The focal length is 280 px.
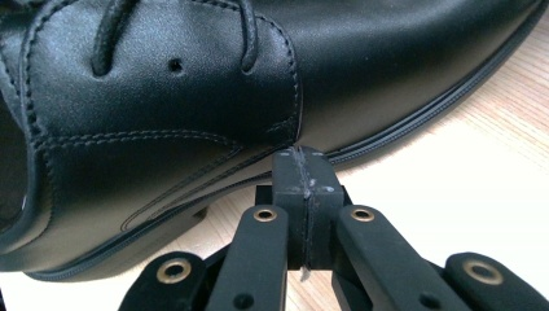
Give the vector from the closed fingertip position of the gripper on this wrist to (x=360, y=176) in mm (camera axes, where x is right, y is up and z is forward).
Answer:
(33, -4, 24)

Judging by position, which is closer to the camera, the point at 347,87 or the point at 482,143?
the point at 347,87

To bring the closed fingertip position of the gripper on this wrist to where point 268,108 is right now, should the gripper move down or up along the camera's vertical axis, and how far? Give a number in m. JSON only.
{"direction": "up", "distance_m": 0.021}

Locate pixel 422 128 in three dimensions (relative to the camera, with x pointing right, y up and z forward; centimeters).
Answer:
(6.8, 1.2, 12.9)

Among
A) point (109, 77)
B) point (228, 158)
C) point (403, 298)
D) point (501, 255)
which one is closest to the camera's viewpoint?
point (403, 298)

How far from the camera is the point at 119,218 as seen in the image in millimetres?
90

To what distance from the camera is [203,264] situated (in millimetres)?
58

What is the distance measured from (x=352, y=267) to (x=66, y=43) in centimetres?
8.8

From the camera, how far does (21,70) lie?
6.5 centimetres

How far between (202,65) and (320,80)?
3.7cm

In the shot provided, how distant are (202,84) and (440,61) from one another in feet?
0.27

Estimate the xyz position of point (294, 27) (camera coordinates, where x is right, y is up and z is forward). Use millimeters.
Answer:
(6, 39, 86)

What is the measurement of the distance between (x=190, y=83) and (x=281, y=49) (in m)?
0.03

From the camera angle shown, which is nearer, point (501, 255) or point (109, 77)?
point (109, 77)

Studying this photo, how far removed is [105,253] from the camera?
4.42 inches

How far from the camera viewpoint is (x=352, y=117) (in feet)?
0.34

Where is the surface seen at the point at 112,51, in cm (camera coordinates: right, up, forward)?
(-4.0, 2.6, 7.0)

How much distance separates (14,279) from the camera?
0.584 feet

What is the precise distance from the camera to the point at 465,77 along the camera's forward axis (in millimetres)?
118

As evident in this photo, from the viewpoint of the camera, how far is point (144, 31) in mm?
72

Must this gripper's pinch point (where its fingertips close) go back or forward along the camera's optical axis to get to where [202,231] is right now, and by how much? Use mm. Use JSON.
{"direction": "forward", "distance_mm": 41}

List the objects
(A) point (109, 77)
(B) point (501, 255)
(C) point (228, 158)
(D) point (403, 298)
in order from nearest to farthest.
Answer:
1. (D) point (403, 298)
2. (A) point (109, 77)
3. (C) point (228, 158)
4. (B) point (501, 255)

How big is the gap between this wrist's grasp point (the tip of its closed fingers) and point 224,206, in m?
0.06

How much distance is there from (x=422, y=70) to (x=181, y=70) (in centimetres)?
8.1

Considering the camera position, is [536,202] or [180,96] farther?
[536,202]

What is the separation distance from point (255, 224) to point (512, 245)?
0.12 m

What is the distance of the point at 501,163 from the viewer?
0.13 m
